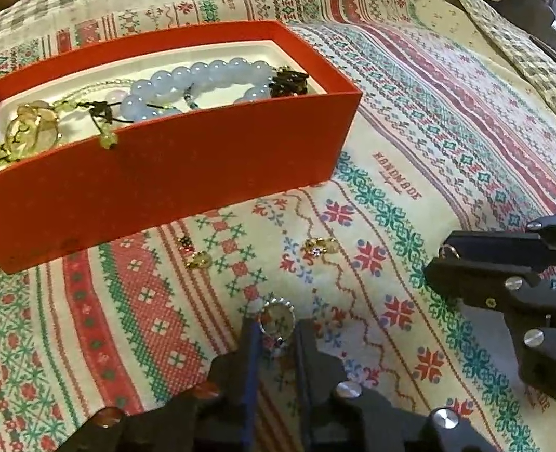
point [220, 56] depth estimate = 166 mm
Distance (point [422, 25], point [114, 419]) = 536 mm
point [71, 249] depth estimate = 122 mm
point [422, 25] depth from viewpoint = 375 mm
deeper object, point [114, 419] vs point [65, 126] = point [65, 126]
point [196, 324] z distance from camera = 115 mm
